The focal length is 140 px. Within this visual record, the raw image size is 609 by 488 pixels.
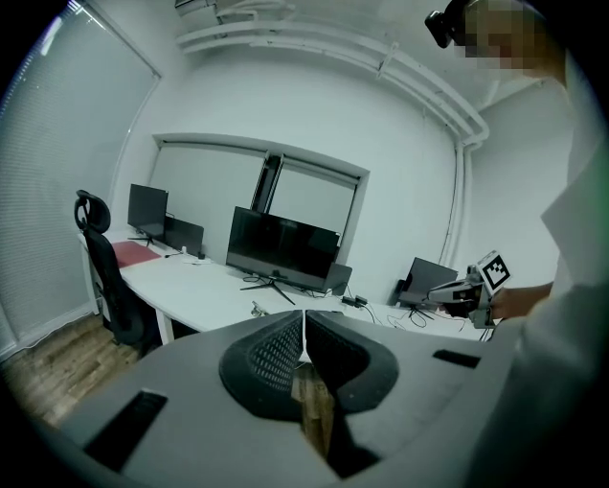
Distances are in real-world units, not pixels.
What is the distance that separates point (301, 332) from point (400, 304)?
54.00 inches

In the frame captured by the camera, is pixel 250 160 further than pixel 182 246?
Yes

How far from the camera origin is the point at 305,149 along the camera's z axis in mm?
983

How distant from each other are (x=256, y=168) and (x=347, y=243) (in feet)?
3.299

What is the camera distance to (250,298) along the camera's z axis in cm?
73.7

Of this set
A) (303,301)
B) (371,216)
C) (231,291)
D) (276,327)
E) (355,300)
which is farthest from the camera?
(371,216)

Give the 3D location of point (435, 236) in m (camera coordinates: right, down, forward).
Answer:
(1.317, -0.074, 1.174)

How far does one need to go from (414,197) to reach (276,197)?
124.2 cm

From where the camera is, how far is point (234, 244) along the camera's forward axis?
0.805 meters

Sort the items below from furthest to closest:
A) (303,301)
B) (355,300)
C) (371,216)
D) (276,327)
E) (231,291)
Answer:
(371,216), (355,300), (303,301), (231,291), (276,327)

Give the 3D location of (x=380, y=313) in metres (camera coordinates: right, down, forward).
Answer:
(0.560, 0.509, 0.941)

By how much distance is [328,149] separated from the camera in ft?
3.259

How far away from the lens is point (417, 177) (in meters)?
1.081

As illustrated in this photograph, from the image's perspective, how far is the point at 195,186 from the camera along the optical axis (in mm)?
1101

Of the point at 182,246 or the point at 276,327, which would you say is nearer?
the point at 276,327

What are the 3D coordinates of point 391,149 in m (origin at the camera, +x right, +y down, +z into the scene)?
(0.763, -0.831, 1.027)

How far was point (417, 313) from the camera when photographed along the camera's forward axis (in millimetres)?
1032

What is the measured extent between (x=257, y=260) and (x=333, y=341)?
0.803 m

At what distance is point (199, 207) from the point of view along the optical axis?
1125 mm

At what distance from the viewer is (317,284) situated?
0.850 metres

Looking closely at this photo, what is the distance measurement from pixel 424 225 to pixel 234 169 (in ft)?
5.990

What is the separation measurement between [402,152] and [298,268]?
135.7 cm

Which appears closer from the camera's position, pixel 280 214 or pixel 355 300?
pixel 355 300
